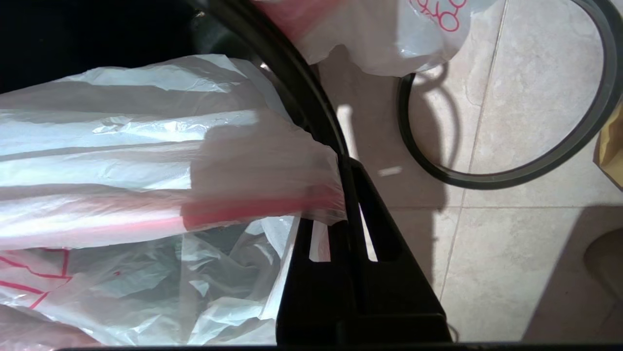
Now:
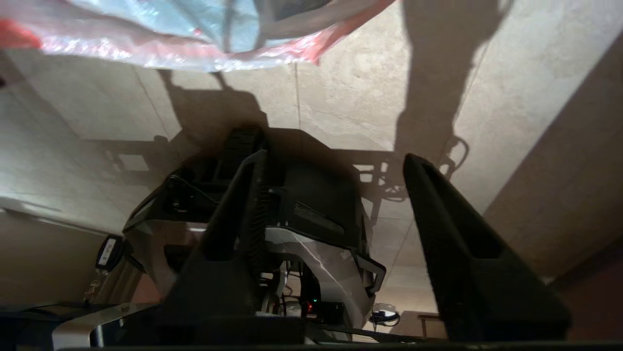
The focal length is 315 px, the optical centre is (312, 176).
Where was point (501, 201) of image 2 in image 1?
out of view
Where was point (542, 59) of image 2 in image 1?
[506, 256]
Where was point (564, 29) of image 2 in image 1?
[517, 234]
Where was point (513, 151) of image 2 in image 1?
[505, 335]
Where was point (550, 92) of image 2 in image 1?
[523, 282]
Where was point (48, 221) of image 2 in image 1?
out of view
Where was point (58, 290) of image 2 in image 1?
out of view
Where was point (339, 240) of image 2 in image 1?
out of view
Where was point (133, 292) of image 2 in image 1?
out of view
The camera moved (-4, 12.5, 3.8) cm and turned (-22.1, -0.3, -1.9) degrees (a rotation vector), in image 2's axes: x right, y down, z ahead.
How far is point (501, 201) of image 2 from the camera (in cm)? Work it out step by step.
Same point in image 1: out of view, so can't triangulate
Depth by eye ≈ 79.0 cm
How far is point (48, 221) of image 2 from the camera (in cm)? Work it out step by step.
Same point in image 1: out of view, so can't triangulate
Depth by eye ≈ 112.3 cm
